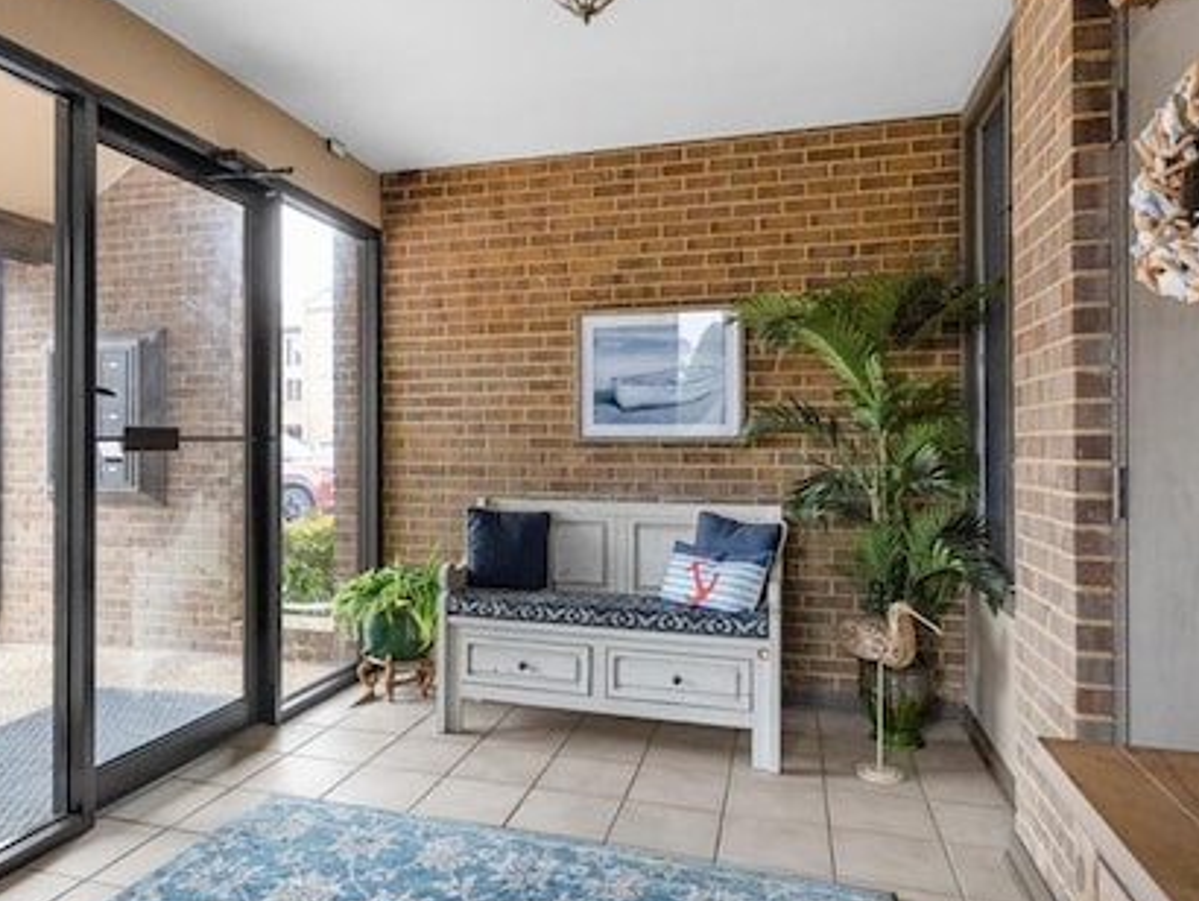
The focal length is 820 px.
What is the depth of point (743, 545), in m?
3.43
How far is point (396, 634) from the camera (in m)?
3.77
